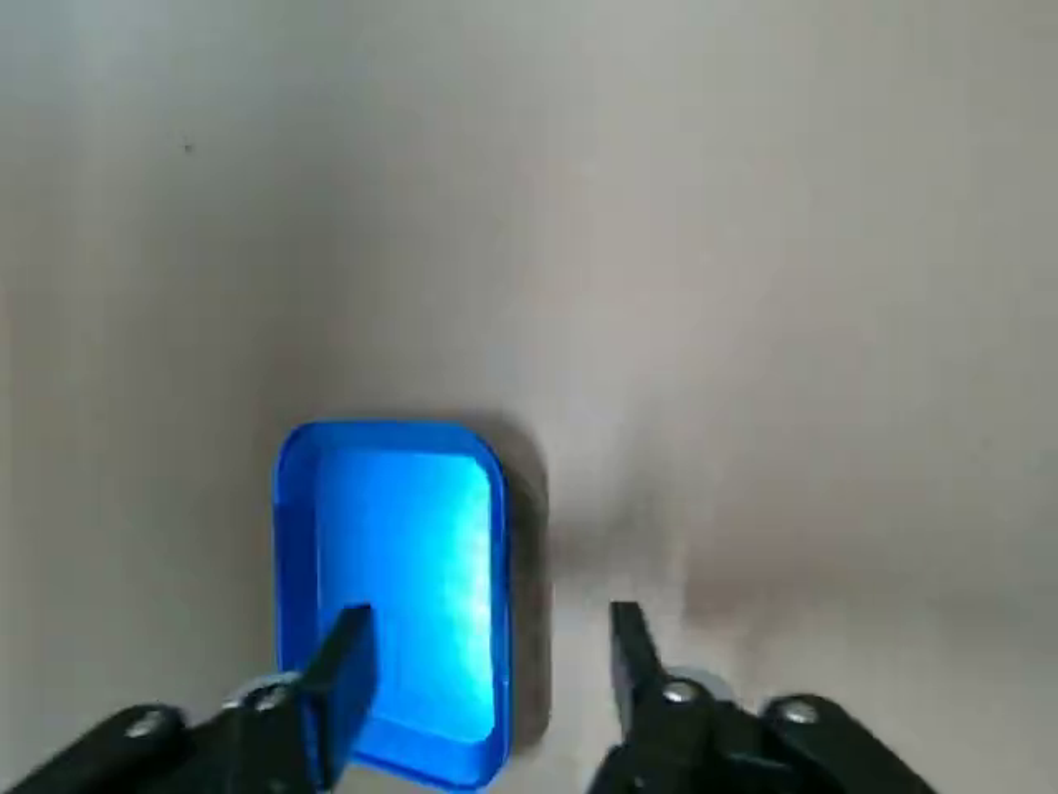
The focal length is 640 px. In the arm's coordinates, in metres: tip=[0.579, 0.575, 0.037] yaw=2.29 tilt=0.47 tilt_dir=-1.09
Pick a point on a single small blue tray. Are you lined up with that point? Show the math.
Single small blue tray: pixel (397, 563)
Going straight down, the gripper lands at: (559, 583)
Error right in the image ≈ -0.057 m
Error up in the image ≈ 0.000 m
Image right, in the arm's axes = (cos(yaw), sin(yaw)) = (cos(2.29), sin(2.29)) = (-0.659, 0.752)
Image up, in the arm's axes = (-sin(yaw), cos(yaw)) = (-0.752, -0.659)
Move = error right × image right + error up × image up = -0.057 × (-0.659, 0.752) + 0.000 × (-0.752, -0.659) = (0.038, -0.043) m
Goal = tip + move = (0.579, 0.575) + (0.038, -0.043) = (0.617, 0.532) m
Length of the move = √(0.038² + (-0.043)²) = 0.057 m
Lined up (within 0.02 m)? 0.057 ≥ 0.02, so no
